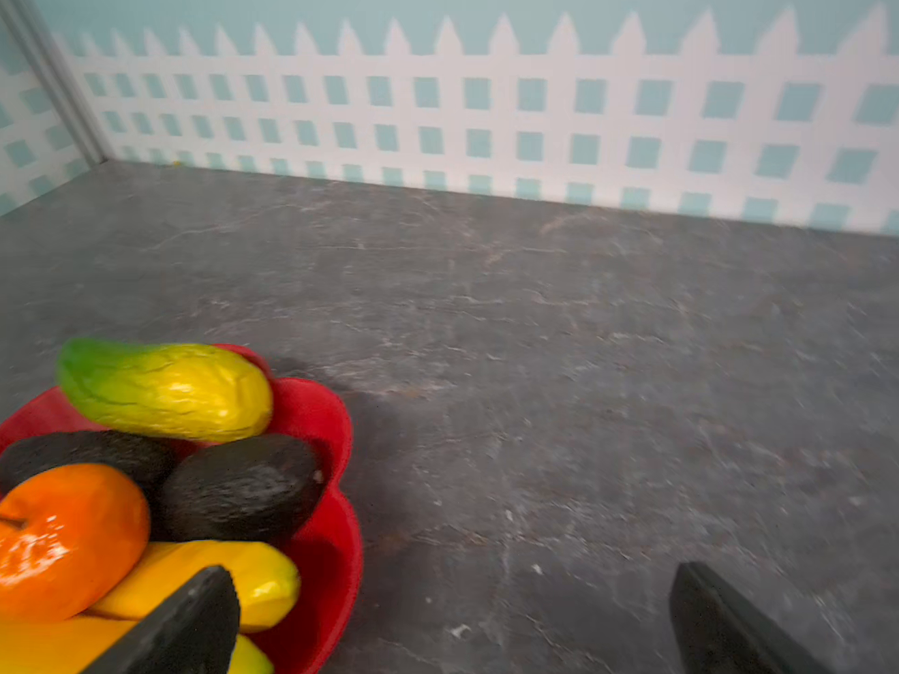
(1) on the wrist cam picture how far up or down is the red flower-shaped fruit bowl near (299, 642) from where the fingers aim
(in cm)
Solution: Around 10.4 centimeters down, I think.
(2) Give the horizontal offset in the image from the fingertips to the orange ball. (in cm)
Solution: Maybe 16.6 centimeters to the left.
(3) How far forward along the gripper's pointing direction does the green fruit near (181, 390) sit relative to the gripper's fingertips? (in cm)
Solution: Looks like 14.4 centimeters.
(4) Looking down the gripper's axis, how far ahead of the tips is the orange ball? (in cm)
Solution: The orange ball: 6.7 centimeters.
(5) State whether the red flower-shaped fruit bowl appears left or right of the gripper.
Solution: Left, judging by the image.
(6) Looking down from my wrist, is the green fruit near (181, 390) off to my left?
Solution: yes
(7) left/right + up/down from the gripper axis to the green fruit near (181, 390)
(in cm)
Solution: Move the gripper 14.2 centimeters to the left and 4.6 centimeters down.
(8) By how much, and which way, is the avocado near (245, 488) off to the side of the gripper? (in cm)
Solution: Estimate: 10.0 centimeters to the left.
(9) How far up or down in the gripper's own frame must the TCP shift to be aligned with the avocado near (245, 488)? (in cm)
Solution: The up/down offset of the avocado near (245, 488) from the tool axis, in the gripper's frame, is 7.6 centimeters down.
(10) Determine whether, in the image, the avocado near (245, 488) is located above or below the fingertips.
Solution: In the image, the avocado near (245, 488) is above the fingertips.
